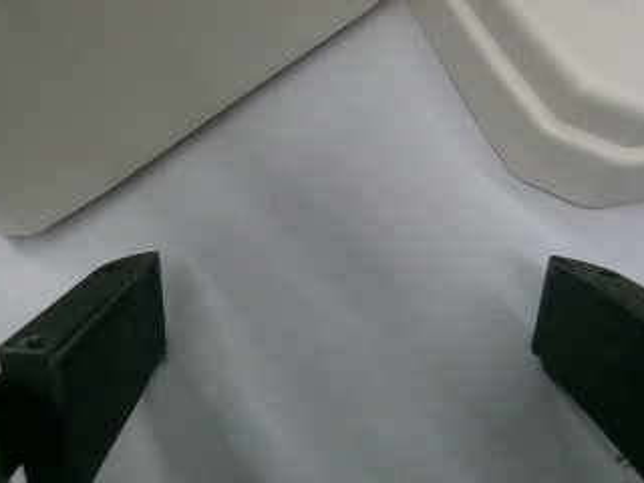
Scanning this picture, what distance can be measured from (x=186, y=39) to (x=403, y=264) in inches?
2.89

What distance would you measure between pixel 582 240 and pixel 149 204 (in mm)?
114

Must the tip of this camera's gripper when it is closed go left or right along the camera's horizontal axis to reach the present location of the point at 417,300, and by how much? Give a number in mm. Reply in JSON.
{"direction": "right", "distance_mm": 18}

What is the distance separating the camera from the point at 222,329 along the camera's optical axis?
102 millimetres

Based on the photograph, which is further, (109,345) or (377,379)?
(377,379)

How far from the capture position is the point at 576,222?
4.60 inches

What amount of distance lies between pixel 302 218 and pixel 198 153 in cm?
3.7

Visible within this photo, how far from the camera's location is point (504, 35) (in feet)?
0.388

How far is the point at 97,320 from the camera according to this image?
6.1 centimetres

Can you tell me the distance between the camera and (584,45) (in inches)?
4.24

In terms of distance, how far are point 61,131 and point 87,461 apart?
0.065 meters

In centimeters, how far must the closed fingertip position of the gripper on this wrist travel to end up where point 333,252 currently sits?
0.4

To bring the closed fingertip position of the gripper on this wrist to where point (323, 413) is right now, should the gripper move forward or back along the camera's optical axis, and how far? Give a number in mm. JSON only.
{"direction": "back", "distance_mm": 19}

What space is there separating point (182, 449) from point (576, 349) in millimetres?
79

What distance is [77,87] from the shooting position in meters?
0.085

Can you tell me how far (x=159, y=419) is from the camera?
0.093 metres

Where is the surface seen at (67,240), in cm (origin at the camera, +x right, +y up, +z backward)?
(-6.7, 0.0, -11.1)

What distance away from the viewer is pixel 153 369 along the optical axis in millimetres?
88

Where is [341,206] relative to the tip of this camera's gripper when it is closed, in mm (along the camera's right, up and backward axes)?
(1, 16, -5)

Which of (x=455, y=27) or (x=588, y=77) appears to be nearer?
(x=588, y=77)

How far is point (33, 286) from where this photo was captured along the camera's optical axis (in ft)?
0.347

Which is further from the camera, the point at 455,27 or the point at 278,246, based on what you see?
the point at 455,27

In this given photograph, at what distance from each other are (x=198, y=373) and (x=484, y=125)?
0.103 metres

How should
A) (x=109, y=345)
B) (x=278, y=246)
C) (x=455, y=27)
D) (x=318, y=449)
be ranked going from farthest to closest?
(x=455, y=27)
(x=278, y=246)
(x=318, y=449)
(x=109, y=345)

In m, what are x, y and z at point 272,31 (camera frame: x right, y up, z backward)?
(-0.013, 0.057, -0.117)

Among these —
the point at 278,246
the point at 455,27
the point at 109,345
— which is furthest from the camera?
the point at 455,27

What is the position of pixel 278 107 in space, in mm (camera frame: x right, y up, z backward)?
(-13, 41, -133)
